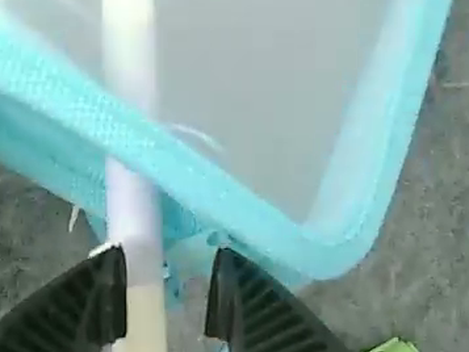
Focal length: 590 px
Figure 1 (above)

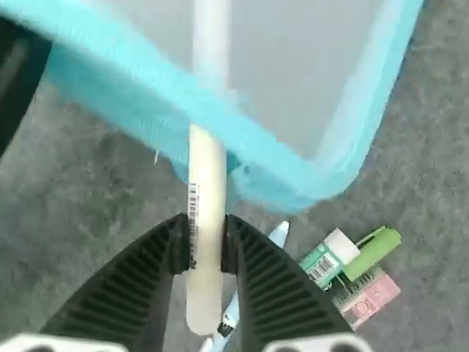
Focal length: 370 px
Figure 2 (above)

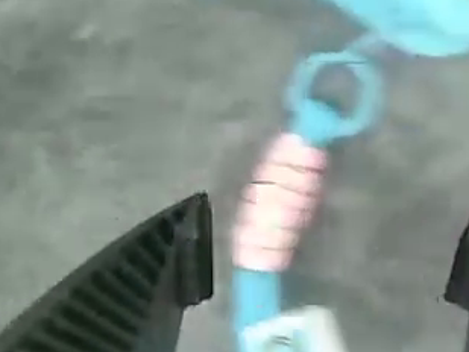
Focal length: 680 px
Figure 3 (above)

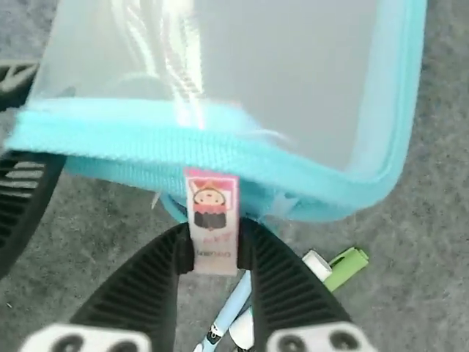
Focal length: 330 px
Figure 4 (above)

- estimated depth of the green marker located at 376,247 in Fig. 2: 23 cm.
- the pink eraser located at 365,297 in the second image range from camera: 23 cm.
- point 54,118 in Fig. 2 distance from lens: 21 cm.
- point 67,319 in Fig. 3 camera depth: 10 cm.
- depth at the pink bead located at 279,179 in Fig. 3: 18 cm.
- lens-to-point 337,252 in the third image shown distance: 19 cm.
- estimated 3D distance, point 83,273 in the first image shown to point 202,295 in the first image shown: 13 cm.
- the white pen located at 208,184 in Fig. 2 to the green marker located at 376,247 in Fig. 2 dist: 14 cm.
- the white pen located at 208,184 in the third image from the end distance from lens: 13 cm.
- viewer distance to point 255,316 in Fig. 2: 9 cm.
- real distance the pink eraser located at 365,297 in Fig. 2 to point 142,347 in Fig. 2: 18 cm.
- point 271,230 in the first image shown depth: 13 cm.
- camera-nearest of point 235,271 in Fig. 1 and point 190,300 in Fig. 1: Point 235,271 in Fig. 1.
